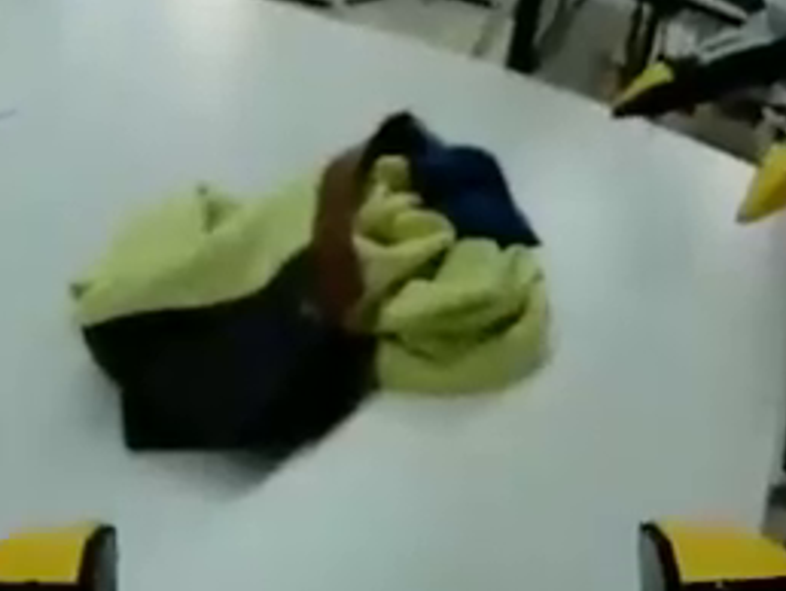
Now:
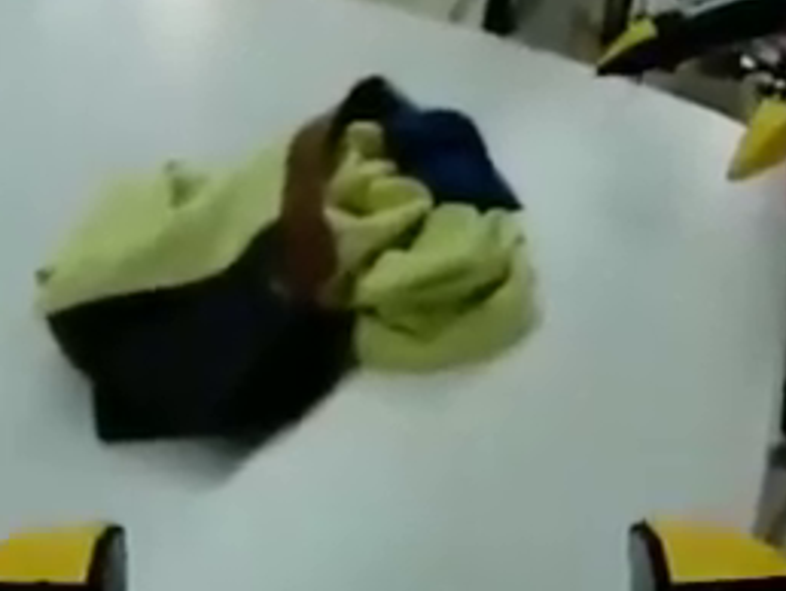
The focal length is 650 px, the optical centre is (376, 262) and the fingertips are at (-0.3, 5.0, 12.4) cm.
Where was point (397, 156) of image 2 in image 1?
[422, 190]
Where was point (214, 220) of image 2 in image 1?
[247, 244]
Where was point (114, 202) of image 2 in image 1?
[147, 222]
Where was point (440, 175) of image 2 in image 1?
[463, 209]
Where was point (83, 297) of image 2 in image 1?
[117, 312]
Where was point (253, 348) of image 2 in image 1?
[282, 368]
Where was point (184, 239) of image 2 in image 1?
[217, 261]
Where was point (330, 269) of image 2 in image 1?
[356, 295]
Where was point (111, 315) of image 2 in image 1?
[143, 330]
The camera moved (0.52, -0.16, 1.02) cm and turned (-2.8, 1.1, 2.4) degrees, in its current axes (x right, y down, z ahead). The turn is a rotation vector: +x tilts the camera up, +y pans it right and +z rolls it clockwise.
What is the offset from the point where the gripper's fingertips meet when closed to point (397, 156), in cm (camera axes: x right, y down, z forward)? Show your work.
In image 1: (422, 190)
Lens distortion: small
Without the rotation = (422, 190) rotated by (2.8, -1.1, -2.4) degrees = (406, 156)
Parallax in x = 406 - 397 = 9 px, too small to triangulate
Estimated depth ≈ 31.2 cm
Right of the camera = (x - centre x) × depth / focal length = (397 - 376) × 31.2 / 650 = 1.0 cm
Down from the camera = (y - centre y) × depth / focal length = (156 - 262) × 31.2 / 650 = -5.1 cm
Offset = (right, down, depth) - fingertips = (1.0, -5.1, 31.2) - (-0.3, 5.0, 12.4) = (1.3, -10.1, 18.8) cm
Between the fingers? no
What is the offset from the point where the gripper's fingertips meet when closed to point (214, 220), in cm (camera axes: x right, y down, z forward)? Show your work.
In image 1: (247, 244)
Lens distortion: too large to triangulate
Estimated depth ≈ 25.8 cm
Right of the camera ≈ -6.6 cm
Down from the camera ≈ -1.7 cm
Offset = (right, down, depth) - fingertips = (-6.6, -1.7, 25.8) - (-0.3, 5.0, 12.4) = (-6.3, -6.7, 13.4) cm
Between the fingers? no
